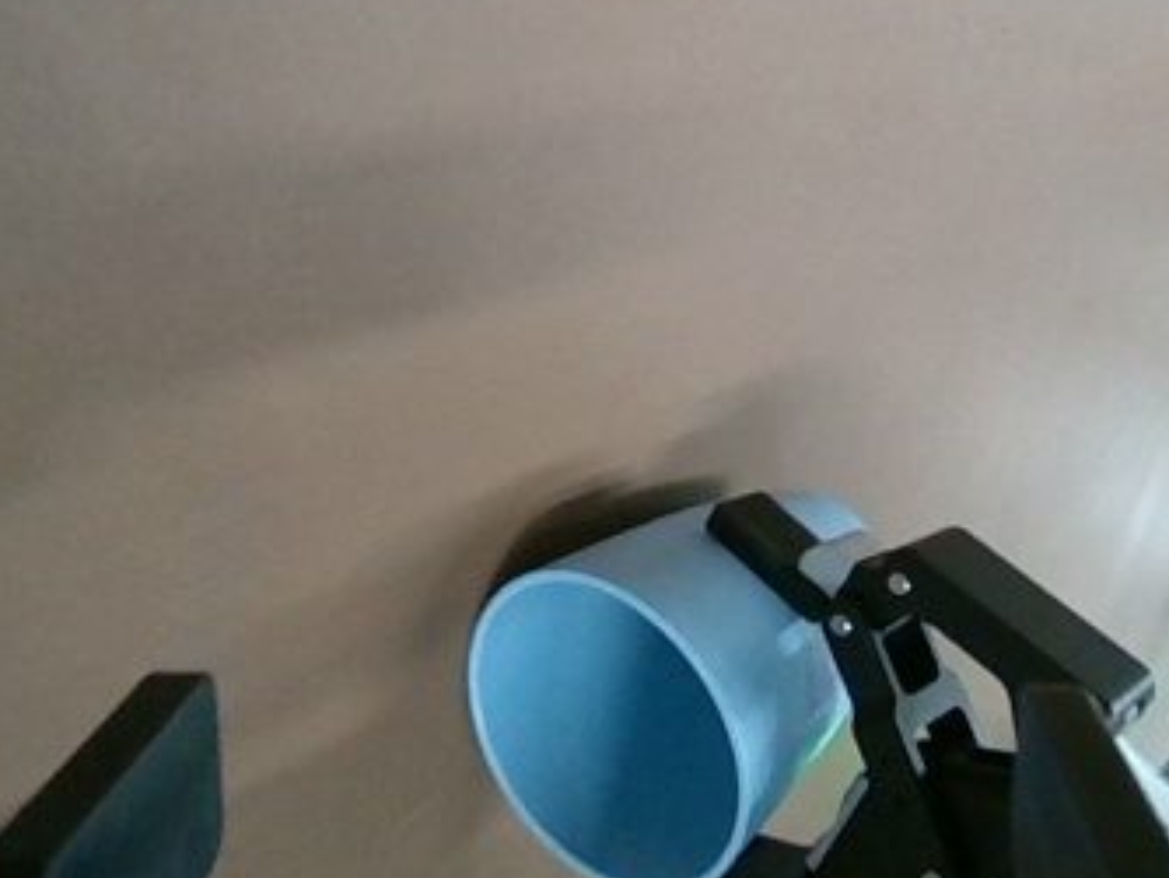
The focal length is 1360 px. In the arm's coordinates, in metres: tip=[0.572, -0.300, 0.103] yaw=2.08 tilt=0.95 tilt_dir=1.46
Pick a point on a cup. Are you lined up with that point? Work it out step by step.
Cup: pixel (649, 697)
Spot straight below the gripper: (139, 390)
Error right in the image: about 0.095 m
Error up in the image: about -0.155 m
Image right, in the arm's axes = (cos(yaw), sin(yaw)) = (cos(2.08), sin(2.08)) = (-0.487, 0.873)
Image up, in the arm's axes = (-sin(yaw), cos(yaw)) = (-0.873, -0.487)
Move = error right * image right + error up * image up = 0.095 * (-0.487, 0.873) + (-0.155) * (-0.873, -0.487) = (0.089, 0.158) m
New position = tip + move = (0.572, -0.300) + (0.089, 0.158) = (0.661, -0.142) m
Distance to move = sqrt(0.089^2 + 0.158^2) = 0.181 m
Lined up (within 0.02 m)? 0.181 >= 0.02, so no
